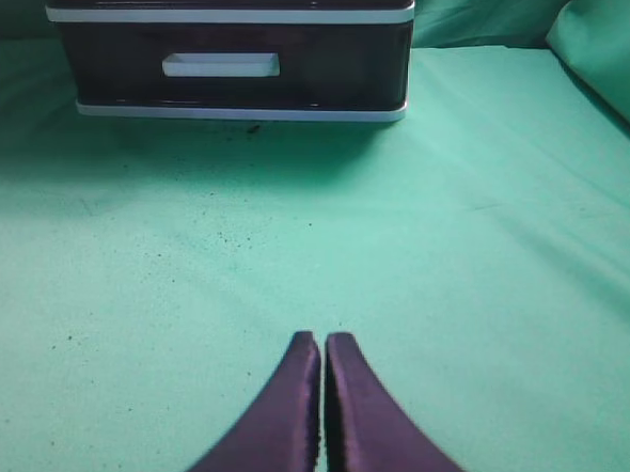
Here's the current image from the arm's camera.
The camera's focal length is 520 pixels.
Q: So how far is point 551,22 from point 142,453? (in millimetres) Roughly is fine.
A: 609
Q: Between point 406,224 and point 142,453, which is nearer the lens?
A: point 142,453
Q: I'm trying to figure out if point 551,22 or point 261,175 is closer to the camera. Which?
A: point 261,175
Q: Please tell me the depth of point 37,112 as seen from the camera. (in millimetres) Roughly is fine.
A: 528
